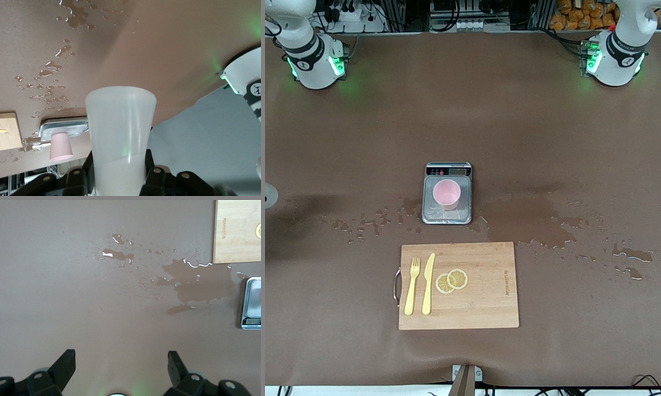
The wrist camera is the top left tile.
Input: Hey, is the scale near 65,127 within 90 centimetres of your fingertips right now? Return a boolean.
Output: True
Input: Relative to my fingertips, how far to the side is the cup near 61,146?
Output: I'd say 22.5 centimetres left.
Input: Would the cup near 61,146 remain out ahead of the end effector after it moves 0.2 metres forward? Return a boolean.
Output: True
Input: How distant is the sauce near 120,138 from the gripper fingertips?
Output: Something like 5.3 centimetres.
